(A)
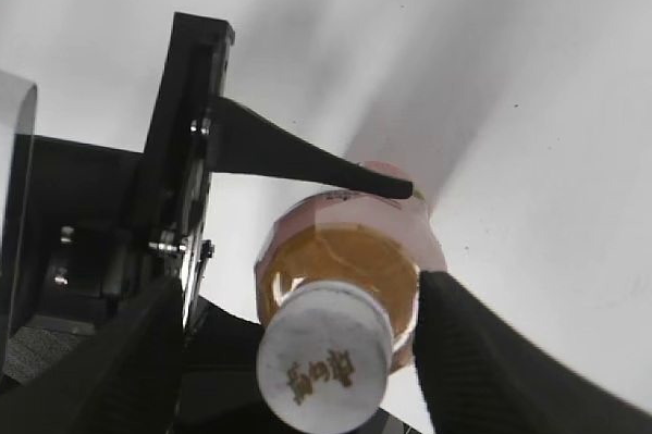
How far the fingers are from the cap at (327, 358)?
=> 11 mm
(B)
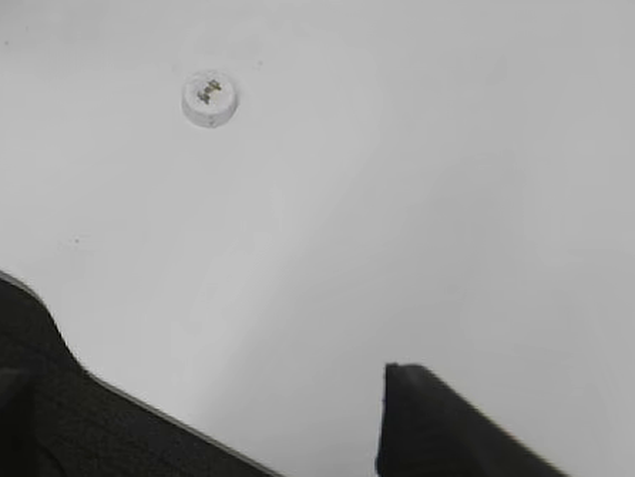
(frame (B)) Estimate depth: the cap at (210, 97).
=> 381 mm
